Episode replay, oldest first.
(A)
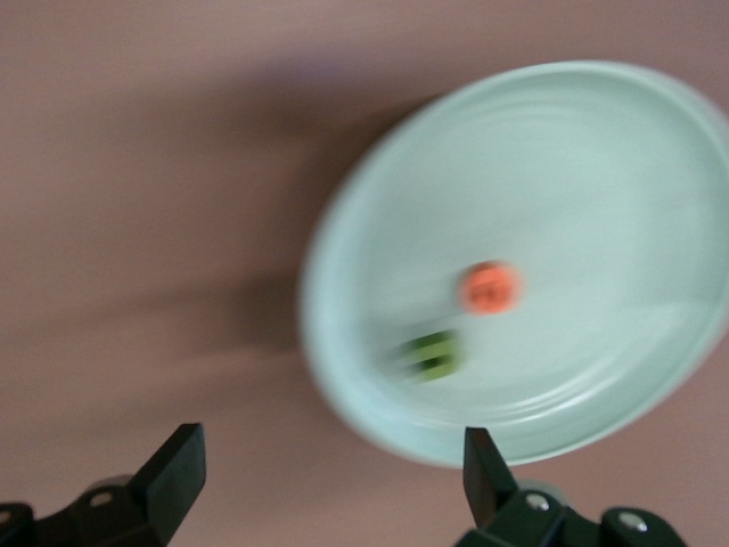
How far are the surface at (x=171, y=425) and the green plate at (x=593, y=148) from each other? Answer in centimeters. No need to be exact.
25cm
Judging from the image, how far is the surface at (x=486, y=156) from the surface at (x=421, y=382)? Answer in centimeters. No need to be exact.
12cm
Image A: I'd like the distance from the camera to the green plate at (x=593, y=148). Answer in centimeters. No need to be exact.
19cm
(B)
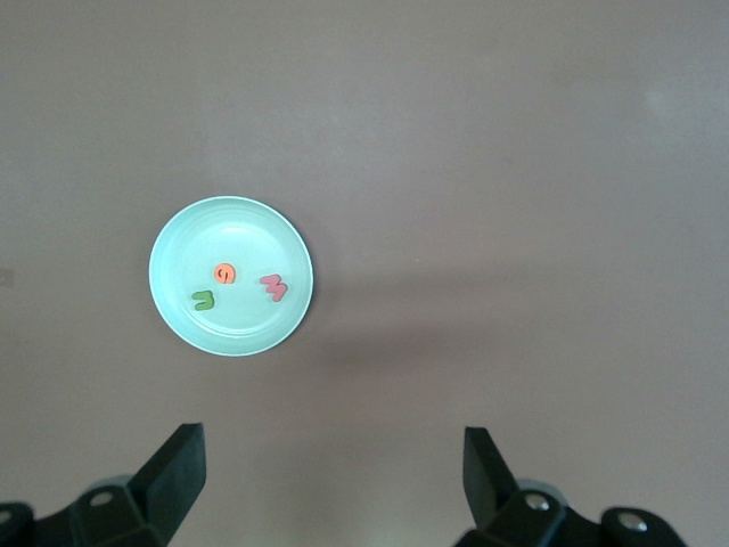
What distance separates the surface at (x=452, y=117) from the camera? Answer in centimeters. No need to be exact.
54cm
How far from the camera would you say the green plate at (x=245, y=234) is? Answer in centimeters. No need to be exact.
55cm
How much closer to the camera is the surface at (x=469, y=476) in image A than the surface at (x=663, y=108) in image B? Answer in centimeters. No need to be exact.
40cm
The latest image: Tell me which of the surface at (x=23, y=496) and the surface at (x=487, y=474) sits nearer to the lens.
the surface at (x=487, y=474)
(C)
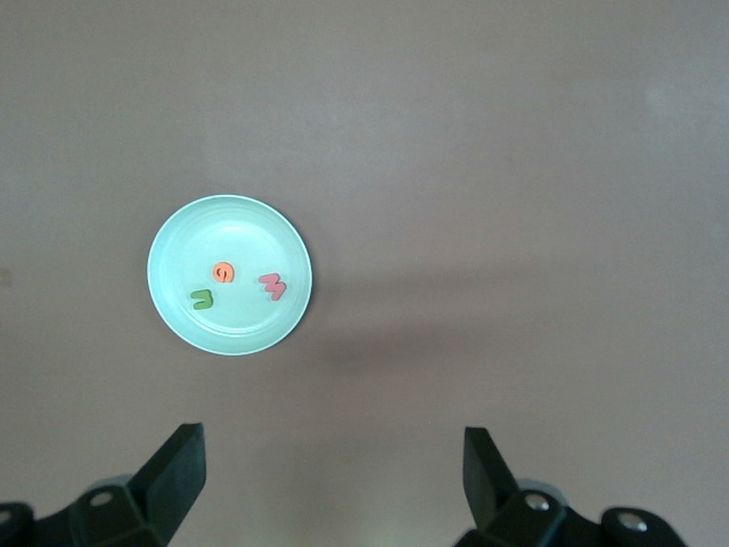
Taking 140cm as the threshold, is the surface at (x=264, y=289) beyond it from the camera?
no
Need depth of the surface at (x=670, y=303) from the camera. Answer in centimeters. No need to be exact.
58cm
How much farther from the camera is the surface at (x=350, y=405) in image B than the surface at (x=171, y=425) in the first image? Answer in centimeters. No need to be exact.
35cm
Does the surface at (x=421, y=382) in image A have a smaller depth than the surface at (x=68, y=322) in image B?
yes
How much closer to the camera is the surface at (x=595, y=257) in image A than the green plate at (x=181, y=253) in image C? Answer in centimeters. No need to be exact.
34cm
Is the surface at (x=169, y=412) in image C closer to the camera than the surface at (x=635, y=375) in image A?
no
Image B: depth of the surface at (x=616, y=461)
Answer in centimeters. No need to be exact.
61cm
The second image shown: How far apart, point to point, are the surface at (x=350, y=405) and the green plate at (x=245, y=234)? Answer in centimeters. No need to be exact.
26cm
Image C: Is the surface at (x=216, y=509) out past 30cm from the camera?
yes
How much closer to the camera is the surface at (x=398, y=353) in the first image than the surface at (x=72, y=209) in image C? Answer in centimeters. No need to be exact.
32cm
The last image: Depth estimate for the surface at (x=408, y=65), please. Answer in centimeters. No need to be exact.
52cm
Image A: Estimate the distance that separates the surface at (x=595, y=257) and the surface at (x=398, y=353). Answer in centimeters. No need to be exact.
11cm
